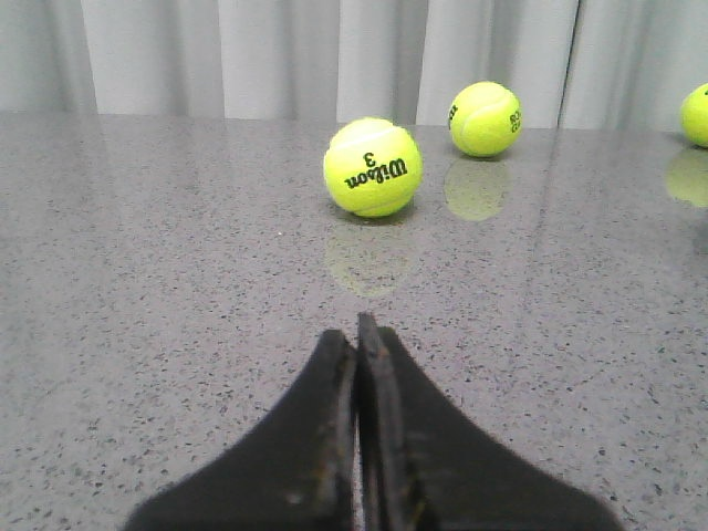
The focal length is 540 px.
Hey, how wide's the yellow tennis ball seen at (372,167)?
6.6 cm.
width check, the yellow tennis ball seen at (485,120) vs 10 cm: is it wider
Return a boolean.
False
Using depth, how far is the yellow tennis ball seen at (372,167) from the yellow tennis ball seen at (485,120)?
17.8 cm.
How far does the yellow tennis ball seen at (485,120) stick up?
6.4 cm.
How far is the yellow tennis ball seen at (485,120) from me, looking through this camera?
49.2 cm.
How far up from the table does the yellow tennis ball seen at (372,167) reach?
6.5 cm.
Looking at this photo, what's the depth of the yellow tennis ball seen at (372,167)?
36.3 cm.
